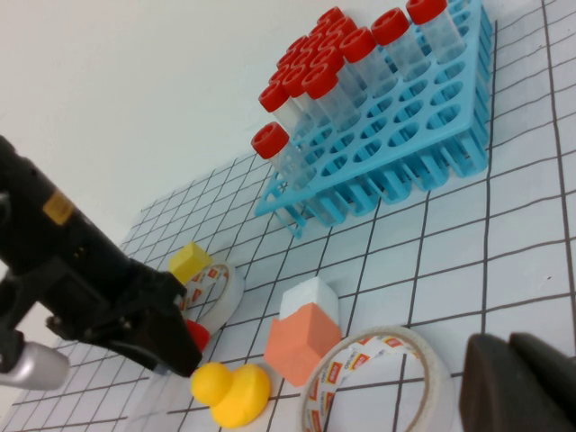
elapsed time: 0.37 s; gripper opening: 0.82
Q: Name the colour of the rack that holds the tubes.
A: The rack is light blue.
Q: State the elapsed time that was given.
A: 0.37 s
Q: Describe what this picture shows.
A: A black gripper is over a white surface with a grid of dark lines, near a blue rack of red-capped clear tubes, a yellow rubber duck, rolls of tape and some small blocks.
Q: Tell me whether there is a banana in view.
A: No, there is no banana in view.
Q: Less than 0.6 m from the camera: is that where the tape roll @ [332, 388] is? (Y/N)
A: Y
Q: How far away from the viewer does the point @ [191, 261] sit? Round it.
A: approx. 0.56 m
